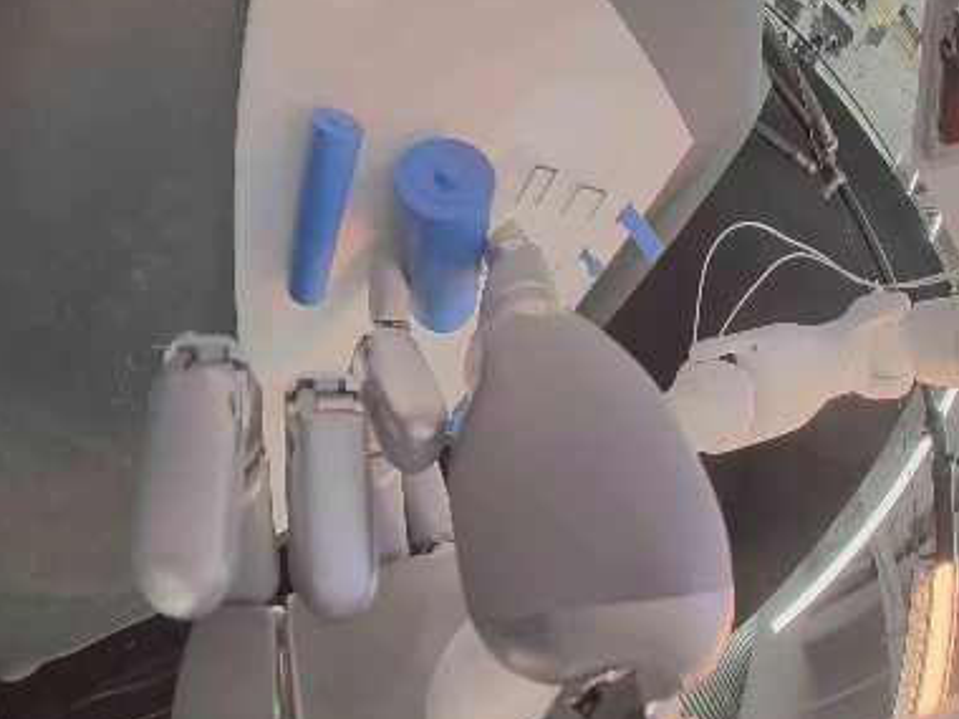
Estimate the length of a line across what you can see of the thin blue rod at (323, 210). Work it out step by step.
True size ≈ 4.9 cm
Edge pixels: (309, 303), (339, 111)
Size in the image = √((339 − 309)² + (303 − 111)²) = 194 px
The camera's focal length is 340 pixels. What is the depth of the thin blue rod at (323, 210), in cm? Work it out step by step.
Distance = focal length × true size / size in the image = 340 × 4.9 / 194 = 8.6 cm
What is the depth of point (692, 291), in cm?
62.8
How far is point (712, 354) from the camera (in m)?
0.347
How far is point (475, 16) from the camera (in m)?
0.086
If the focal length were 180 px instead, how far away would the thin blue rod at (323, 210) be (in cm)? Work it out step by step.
Distance = focal length × true size / size in the image = 180 × 4.9 / 194 = 4.5 cm
